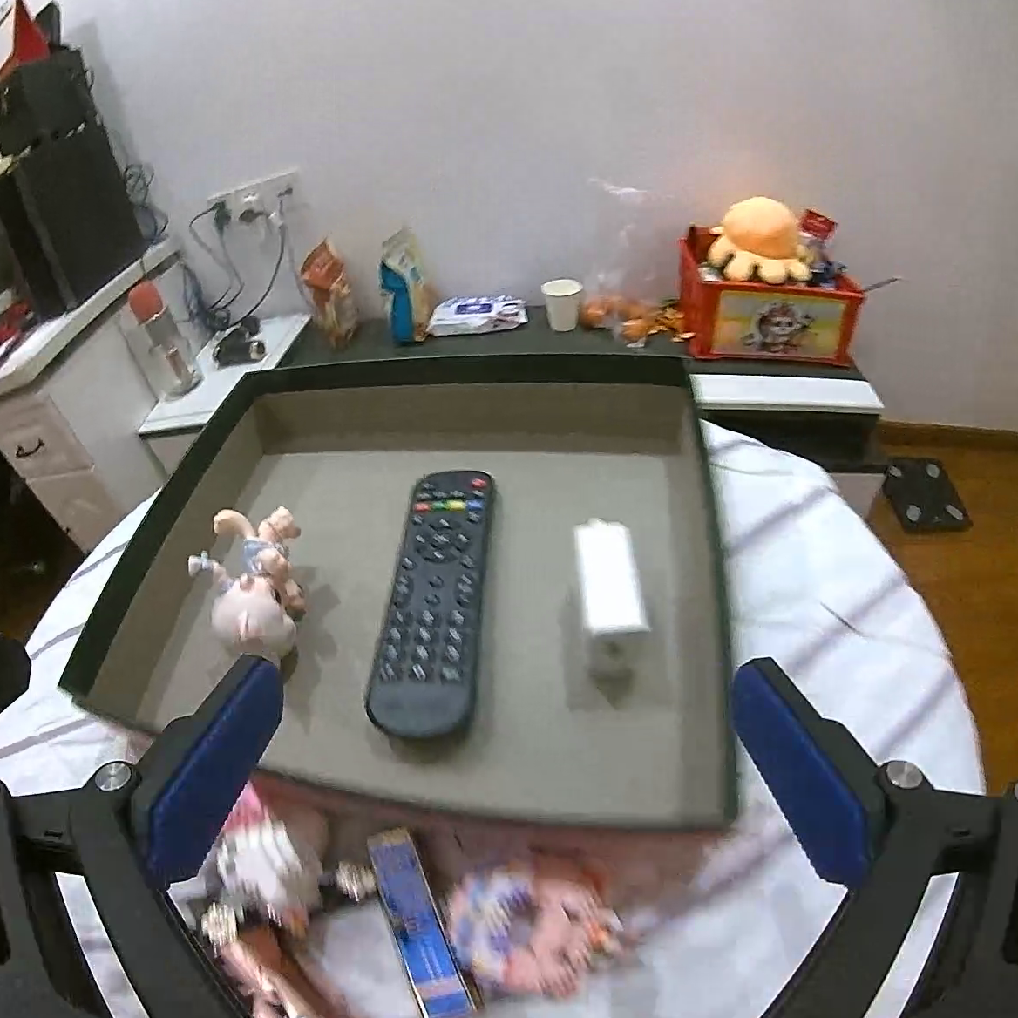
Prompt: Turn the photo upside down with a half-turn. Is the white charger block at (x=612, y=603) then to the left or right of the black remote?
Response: left

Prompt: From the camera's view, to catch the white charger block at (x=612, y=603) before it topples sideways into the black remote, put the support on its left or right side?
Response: left

